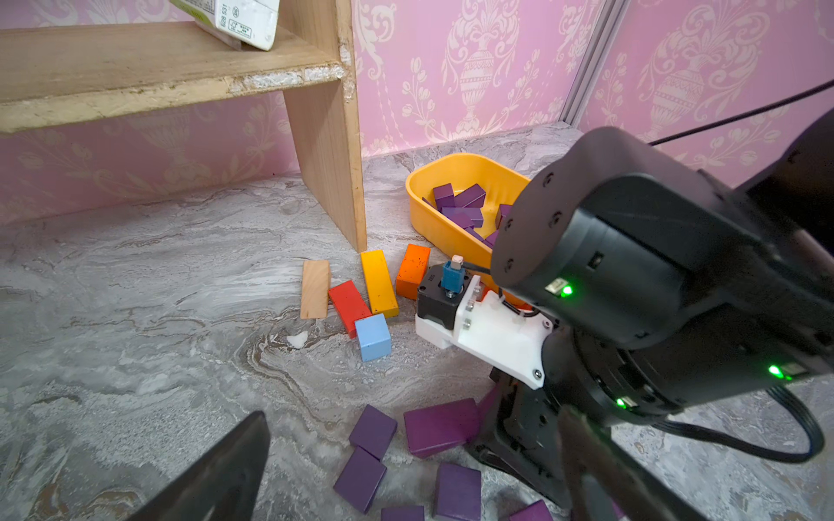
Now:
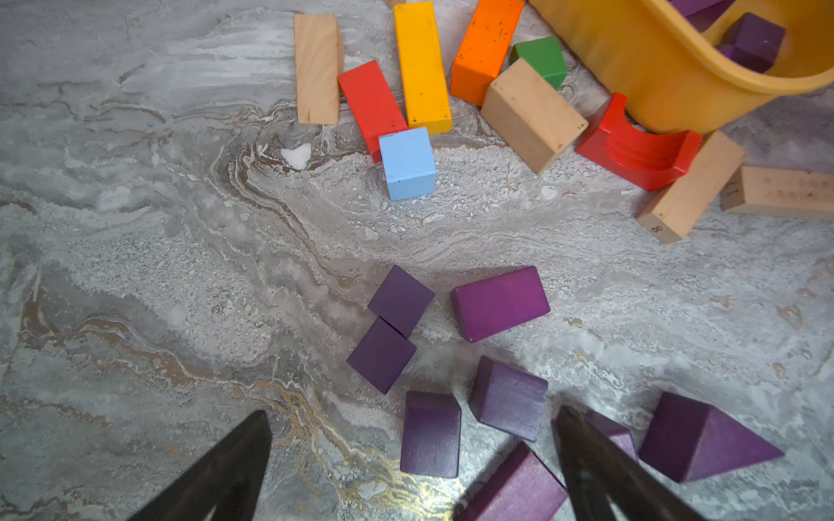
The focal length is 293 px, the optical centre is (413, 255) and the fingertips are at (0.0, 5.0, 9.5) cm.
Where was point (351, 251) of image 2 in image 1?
[335, 401]
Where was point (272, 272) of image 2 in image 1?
[273, 425]
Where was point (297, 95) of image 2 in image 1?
[300, 302]
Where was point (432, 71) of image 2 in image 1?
[385, 283]
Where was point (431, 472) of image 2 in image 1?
out of view
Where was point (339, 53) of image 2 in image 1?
[329, 277]
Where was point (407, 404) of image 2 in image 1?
[382, 518]
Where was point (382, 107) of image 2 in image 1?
[356, 304]
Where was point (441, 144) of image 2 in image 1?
[393, 323]
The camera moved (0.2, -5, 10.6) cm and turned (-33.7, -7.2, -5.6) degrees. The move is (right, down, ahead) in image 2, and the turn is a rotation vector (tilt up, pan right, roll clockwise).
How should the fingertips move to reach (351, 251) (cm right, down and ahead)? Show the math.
Same point in image 1: (335, 401)
Lens distortion: small, but non-square pixels can throw off triangulation
Depth by eye ~ 19.6 cm
Right of the camera = (x - centre x) * depth / focal length = (351 - 413) * 19.6 / 293 = -4.1 cm
Down from the camera = (y - centre y) * depth / focal length = (251 - 255) * 19.6 / 293 = -0.3 cm
From the fingertips = (right, down, depth) - fingertips = (-4.1, -0.3, 19.6) - (0.0, 5.0, 9.5) = (-4.1, -5.3, 10.1) cm
Would closing now pinch that exact spot? no
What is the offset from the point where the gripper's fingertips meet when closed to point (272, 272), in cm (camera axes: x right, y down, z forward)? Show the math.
Same point in image 1: (273, 425)
Lens distortion: small
Without the rotation = (273, 425) rotated by (33.7, 7.2, 5.6) degrees = (325, 224)
Disparity in x = 325 - 272 = 53 px
Pixels from centre = 325 - 413 = -88 px
Depth = (focal length * move right - pixels from centre * move ahead) / disparity = (293 * 0.2 - (-88) * 10.6) / 53 = (58.6 - (-932.8)) / 53 = 991.4 / 53 = 18.7 cm
Right of the camera = (x - centre x) * depth / focal length = (272 - 413) * 18.7 / 293 = -9.0 cm
Down from the camera = (y - centre y) * depth / focal length = (272 - 255) * 18.7 / 293 = 1.1 cm
From the fingertips = (right, down, depth) - fingertips = (-9.0, 1.1, 18.7) - (0.0, 5.0, 9.5) = (-9.0, -3.9, 9.2) cm
Would closing now pinch that exact spot? no
